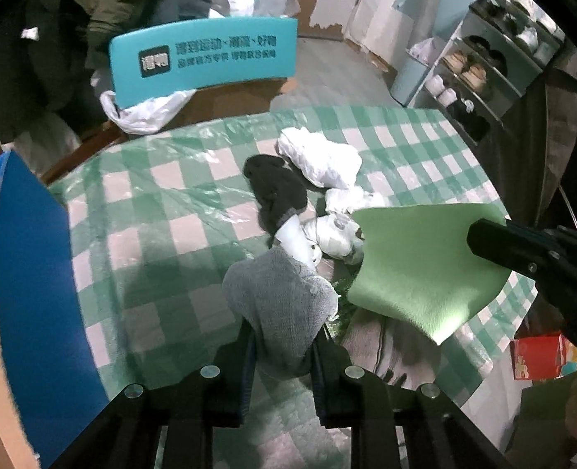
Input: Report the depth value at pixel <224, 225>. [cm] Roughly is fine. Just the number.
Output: 23
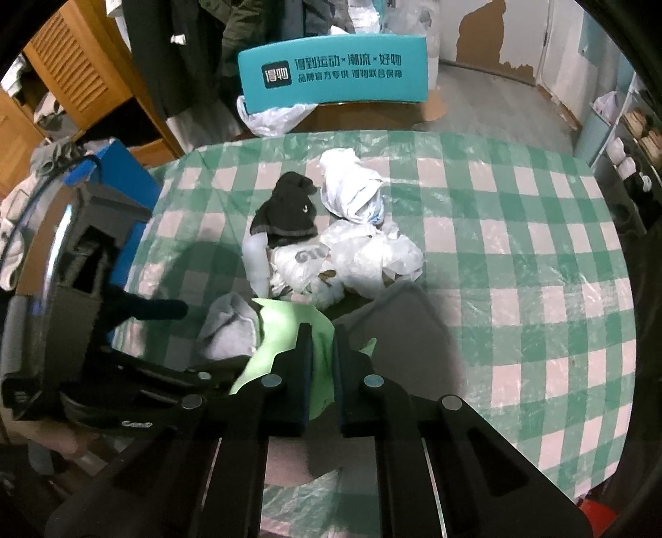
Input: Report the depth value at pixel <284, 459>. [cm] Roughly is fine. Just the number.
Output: 12
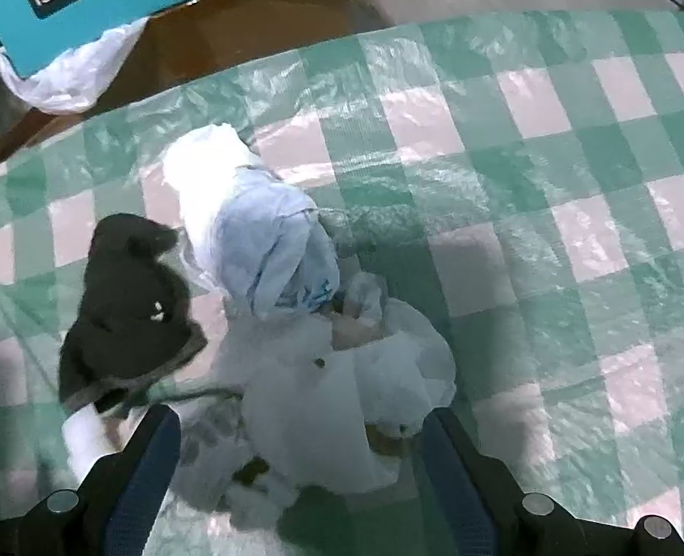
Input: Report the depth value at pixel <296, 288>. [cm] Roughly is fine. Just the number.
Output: 14
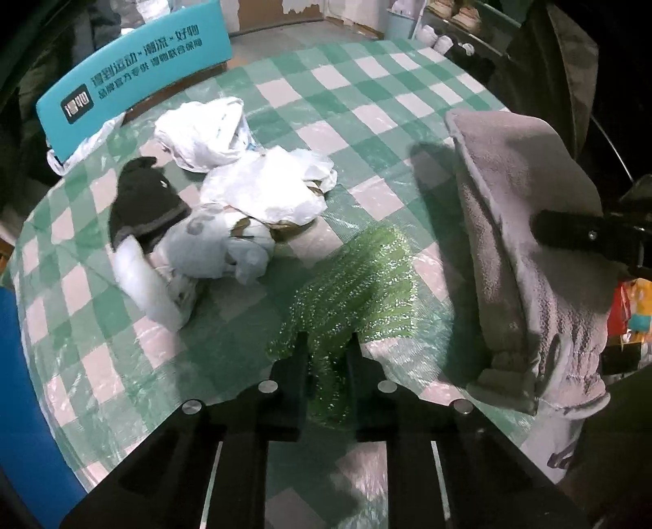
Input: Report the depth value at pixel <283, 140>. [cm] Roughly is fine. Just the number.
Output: 18
